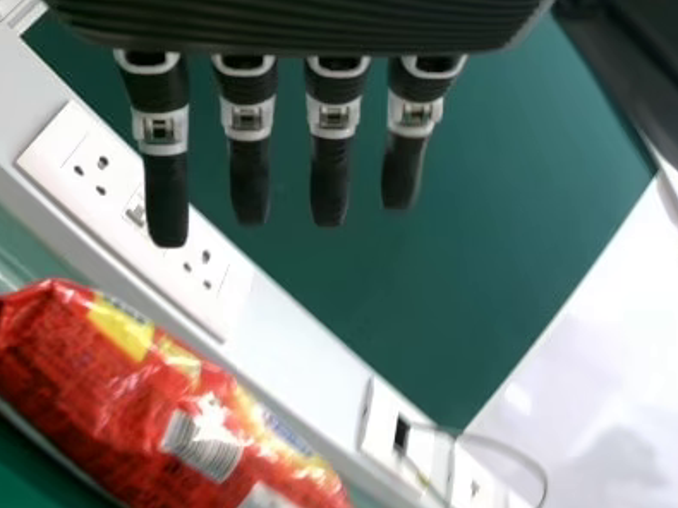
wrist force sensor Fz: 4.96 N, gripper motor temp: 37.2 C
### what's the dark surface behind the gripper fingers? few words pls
Plain dark green panel

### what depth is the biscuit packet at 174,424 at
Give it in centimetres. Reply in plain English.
Roughly 23 cm.

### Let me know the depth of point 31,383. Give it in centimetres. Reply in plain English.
It's about 21 cm away.

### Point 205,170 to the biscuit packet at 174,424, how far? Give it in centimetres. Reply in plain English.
Just about 40 cm.

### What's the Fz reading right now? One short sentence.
Fz is reading 4.96 N.

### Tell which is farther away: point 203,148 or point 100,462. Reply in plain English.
Looks like point 203,148.

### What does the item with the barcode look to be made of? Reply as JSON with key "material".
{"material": "thin plastic film"}

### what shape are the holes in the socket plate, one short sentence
The holes are small and roundish.

